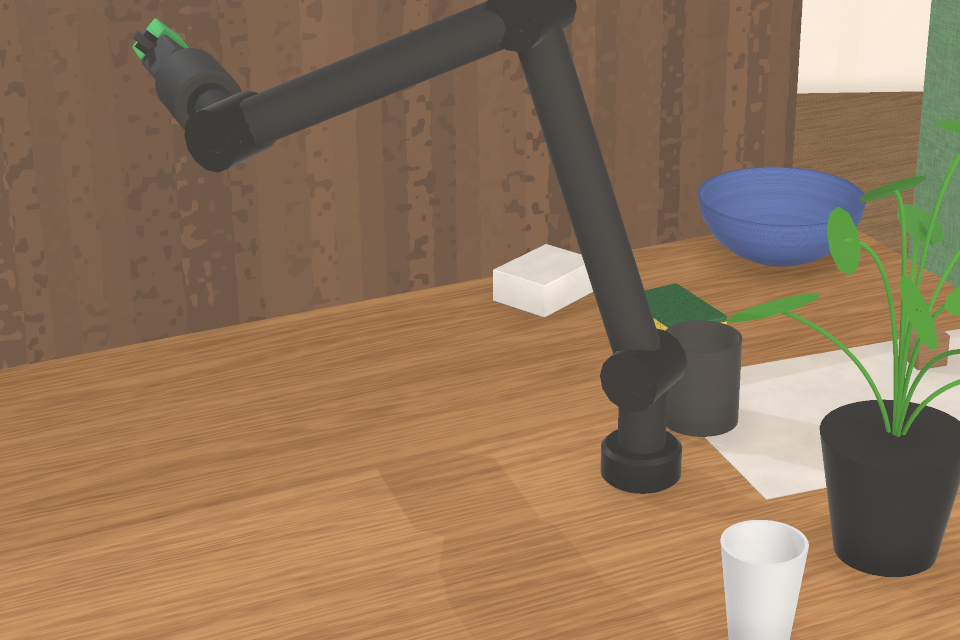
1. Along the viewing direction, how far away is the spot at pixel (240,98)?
1.67 m
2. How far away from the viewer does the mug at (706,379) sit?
1.80 m
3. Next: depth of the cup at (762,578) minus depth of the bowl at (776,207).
-0.85 m
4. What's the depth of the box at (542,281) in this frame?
2.08 m
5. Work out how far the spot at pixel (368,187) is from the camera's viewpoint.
2.19 m
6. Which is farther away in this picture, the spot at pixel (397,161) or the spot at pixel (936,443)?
the spot at pixel (397,161)
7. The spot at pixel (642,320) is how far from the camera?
1.69 m
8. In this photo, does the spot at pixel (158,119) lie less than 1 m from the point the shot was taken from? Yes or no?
no
